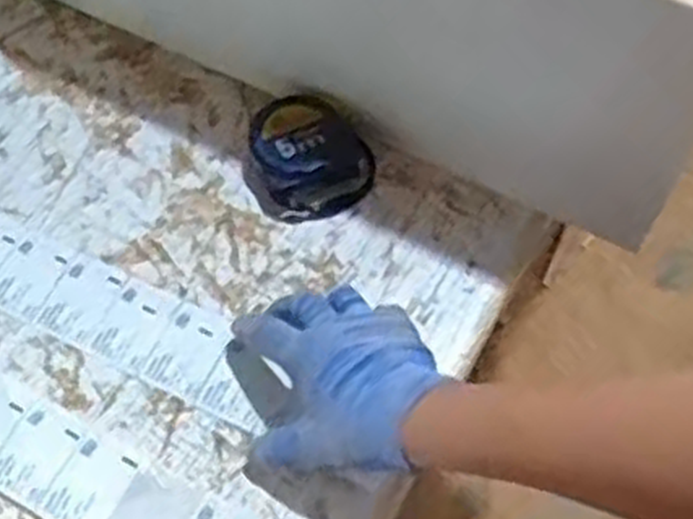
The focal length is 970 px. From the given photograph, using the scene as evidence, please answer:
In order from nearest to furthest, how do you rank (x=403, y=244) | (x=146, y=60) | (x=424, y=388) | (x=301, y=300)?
(x=424, y=388), (x=301, y=300), (x=403, y=244), (x=146, y=60)

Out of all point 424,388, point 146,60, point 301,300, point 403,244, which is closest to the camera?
point 424,388

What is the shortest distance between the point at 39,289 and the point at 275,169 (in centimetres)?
17.7

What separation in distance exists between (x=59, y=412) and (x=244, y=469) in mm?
121

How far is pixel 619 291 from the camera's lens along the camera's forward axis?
4.616 feet

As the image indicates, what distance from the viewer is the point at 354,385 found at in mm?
523

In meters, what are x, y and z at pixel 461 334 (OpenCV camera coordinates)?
(0.073, 0.048, 0.622)

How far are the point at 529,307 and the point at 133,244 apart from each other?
2.777ft

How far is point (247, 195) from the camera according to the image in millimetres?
669

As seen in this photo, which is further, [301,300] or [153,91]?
[153,91]

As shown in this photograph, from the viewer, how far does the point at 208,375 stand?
0.61 meters

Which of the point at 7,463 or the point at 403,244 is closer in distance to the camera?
the point at 7,463

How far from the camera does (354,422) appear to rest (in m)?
0.51

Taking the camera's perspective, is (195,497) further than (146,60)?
No

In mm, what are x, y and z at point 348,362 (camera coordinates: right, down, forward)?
(1, 57, 535)

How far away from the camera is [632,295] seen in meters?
1.41

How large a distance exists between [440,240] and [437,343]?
77 millimetres

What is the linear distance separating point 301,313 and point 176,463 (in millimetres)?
118

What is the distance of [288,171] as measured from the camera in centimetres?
65.1

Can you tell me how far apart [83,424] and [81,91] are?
10.40 inches

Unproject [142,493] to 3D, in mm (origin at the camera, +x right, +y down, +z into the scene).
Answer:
(-120, 138, 564)

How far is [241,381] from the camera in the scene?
0.61 meters

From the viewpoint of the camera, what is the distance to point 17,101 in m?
0.71
